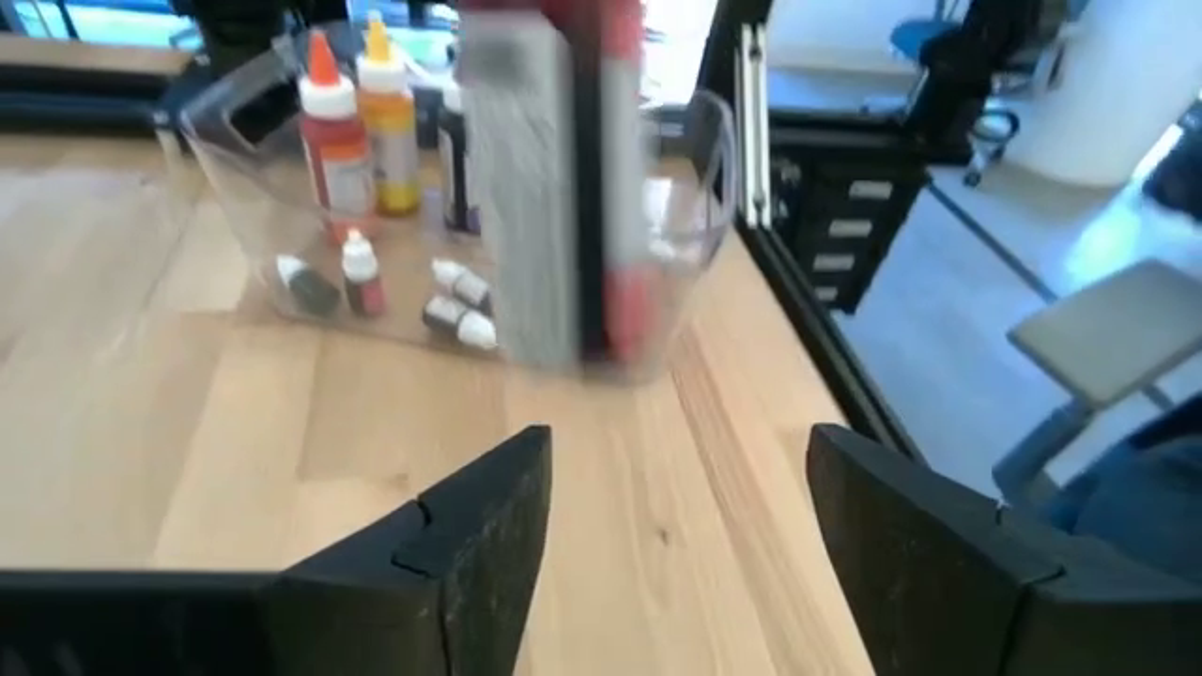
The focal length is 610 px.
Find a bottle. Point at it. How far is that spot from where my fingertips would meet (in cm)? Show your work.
Where the fingertips would meet: pixel (663, 451), depth ≈ 11.0 cm
Bottle: pixel (331, 124), depth ≈ 34.1 cm
Forward = object depth - fingertip depth = 34.1 - 11.0 = 23.1 cm
Right of the fingertips ≈ -16.5 cm
Down from the fingertips ≈ -14.3 cm
Total distance = √(forward² + right² + down²) = √(23.1² + (-16.5)² + (-14.3)²) = 31.8 cm
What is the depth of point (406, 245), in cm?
30.6
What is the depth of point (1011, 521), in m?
0.068
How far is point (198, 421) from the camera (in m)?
0.281
